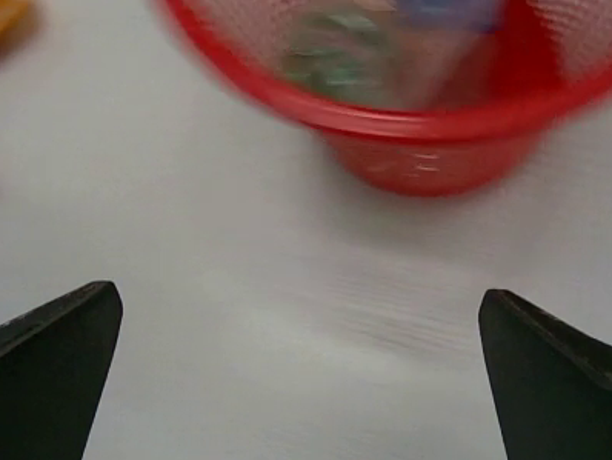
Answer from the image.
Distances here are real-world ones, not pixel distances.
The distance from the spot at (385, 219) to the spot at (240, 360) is 5.6 inches.
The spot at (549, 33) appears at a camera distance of 16.4 inches.
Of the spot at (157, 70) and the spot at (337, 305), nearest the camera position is the spot at (337, 305).
